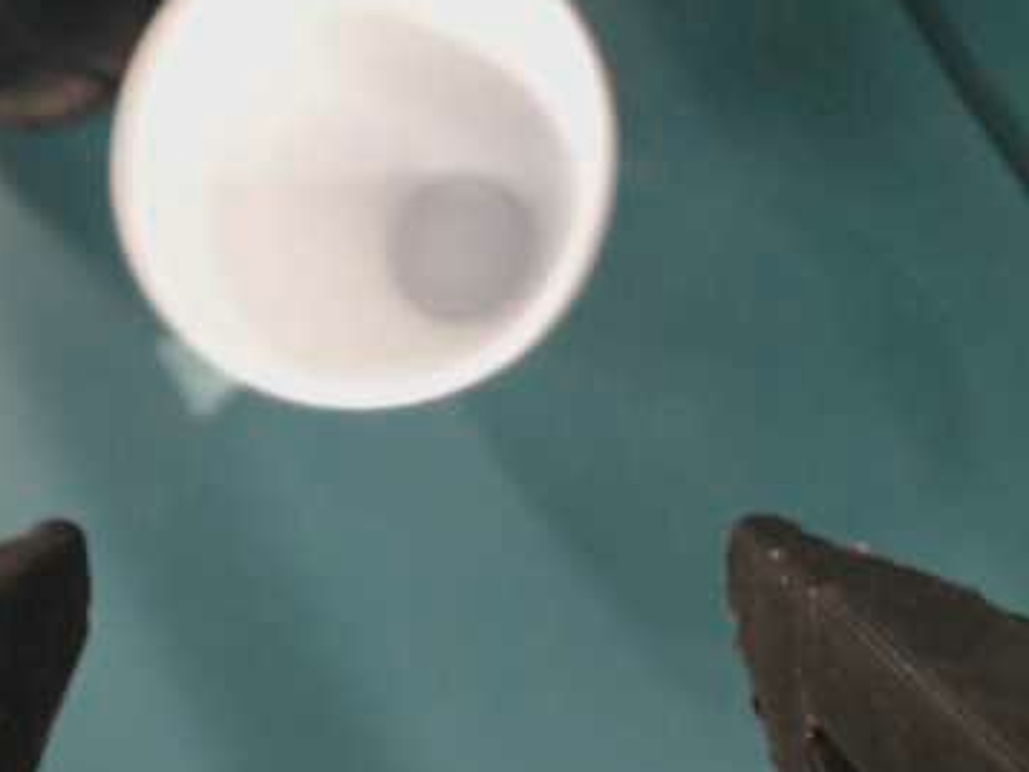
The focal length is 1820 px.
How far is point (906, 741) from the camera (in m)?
0.088
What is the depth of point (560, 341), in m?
0.342
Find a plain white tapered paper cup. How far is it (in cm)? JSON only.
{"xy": [361, 156], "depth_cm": 33.3}
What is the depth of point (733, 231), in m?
0.336
